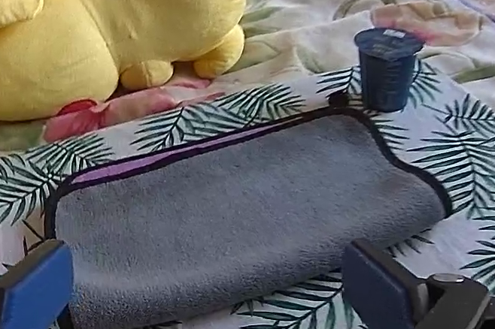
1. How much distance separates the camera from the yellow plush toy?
60.2 cm
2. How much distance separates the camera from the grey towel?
41.5 cm
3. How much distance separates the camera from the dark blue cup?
51.1 cm
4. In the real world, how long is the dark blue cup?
8.3 cm
